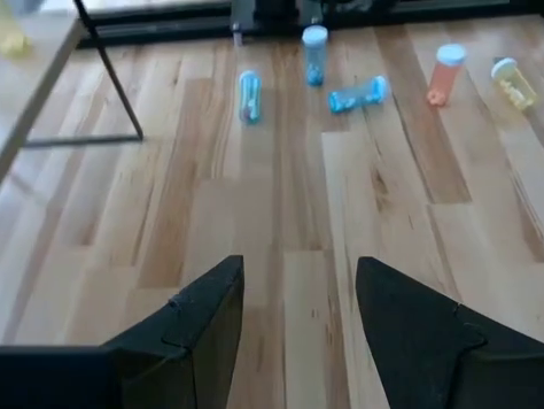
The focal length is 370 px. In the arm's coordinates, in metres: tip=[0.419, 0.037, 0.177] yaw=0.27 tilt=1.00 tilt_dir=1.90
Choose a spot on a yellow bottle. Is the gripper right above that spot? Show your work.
Yellow bottle: pixel (506, 75)
Going straight down, the gripper lands at: (314, 398)
Gap right in the image ≈ 0.239 m
Gap up in the image ≈ 0.320 m
Image right, in the arm's axes = (cos(yaw), sin(yaw)) = (cos(0.27), sin(0.27)) = (0.964, 0.267)
Image up, in the arm's axes = (-sin(yaw), cos(yaw)) = (-0.267, 0.964)
Move = gap right × image right + gap up × image up = 0.239 × (0.964, 0.267) + 0.320 × (-0.267, 0.964) = (0.145, 0.372) m
Goal = tip + move = (0.419, 0.037) + (0.145, 0.372) = (0.564, 0.409) m
Distance to move = √(0.145² + 0.372²) = 0.399 m
Lined up (within 0.02 m)? 0.399 ≥ 0.02, so no
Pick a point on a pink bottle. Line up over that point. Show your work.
Pink bottle: pixel (450, 53)
Going straight down, the gripper lands at: (314, 398)
Gap right in the image ≈ 0.156 m
Gap up in the image ≈ 0.295 m
Image right, in the arm's axes = (cos(yaw), sin(yaw)) = (cos(0.27), sin(0.27)) = (0.964, 0.267)
Image up, in the arm's axes = (-sin(yaw), cos(yaw)) = (-0.267, 0.964)
Move = gap right × image right + gap up × image up = 0.156 × (0.964, 0.267) + 0.295 × (-0.267, 0.964) = (0.072, 0.326) m
Goal = tip + move = (0.419, 0.037) + (0.072, 0.326) = (0.491, 0.363) m
Distance to move = √(0.072² + 0.326²) = 0.334 m
Lined up already (within 0.02 m)? 0.334 ≥ 0.02, so no
